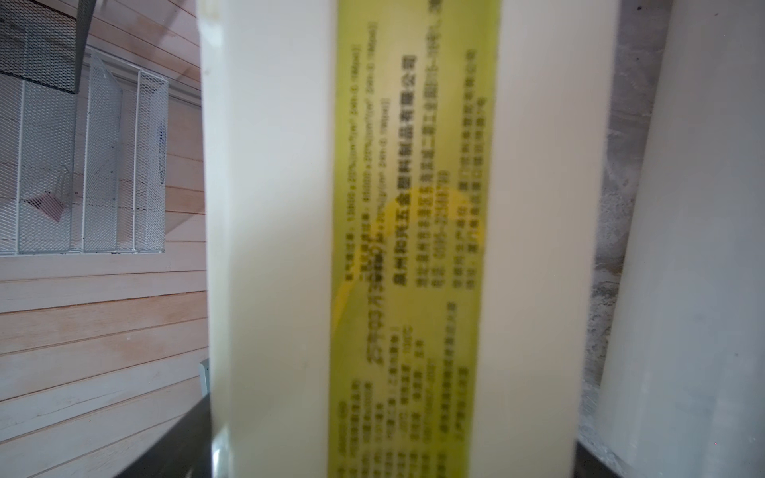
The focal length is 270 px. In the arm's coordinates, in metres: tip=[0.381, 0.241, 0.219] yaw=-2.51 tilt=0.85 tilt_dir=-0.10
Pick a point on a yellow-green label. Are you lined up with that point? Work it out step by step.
Yellow-green label: at (415, 48)
Spot straight below the gripper: (510, 306)
Gap right in the picture ~ 0.039 m, ignoring height (the point only appears left of the landing spot because of the viewpoint)
Gap up in the picture ~ 0.079 m
Picture right, in the arm's axes = (cos(yaw), sin(yaw)) = (cos(-2.51), sin(-2.51)) = (-0.807, -0.590)
Picture up, in the arm's axes = (-sin(yaw), cos(yaw)) = (0.590, -0.807)
Move = gap right * picture right + gap up * picture up = 0.039 * (-0.807, -0.590) + 0.079 * (0.590, -0.807) = (0.015, -0.087) m
Goal = tip + move = (0.381, 0.241) + (0.015, -0.087) = (0.396, 0.154) m
Length of the move = sqrt(0.015**2 + (-0.087)**2) = 0.088 m
Lined up (within 0.02 m)? 0.088 >= 0.02, so no
